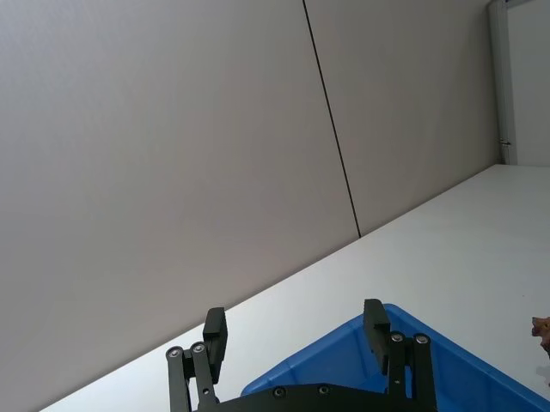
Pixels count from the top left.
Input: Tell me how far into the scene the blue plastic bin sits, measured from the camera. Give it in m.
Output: 0.279
